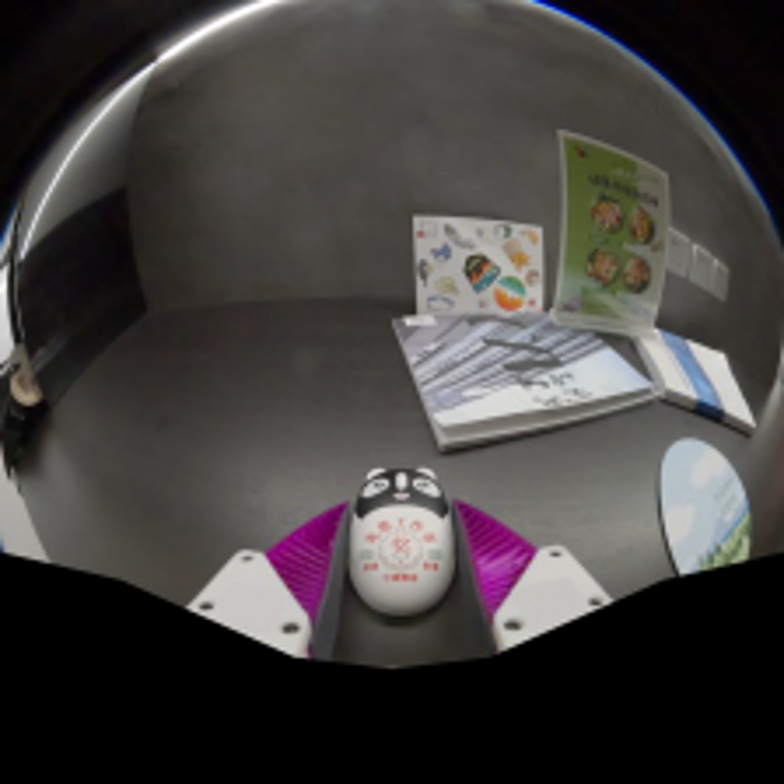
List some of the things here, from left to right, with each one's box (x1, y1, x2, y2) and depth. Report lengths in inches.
- gray hardcover book: [392, 315, 654, 452], 11.9 in
- white sticker sheet: [413, 217, 546, 315], 16.5 in

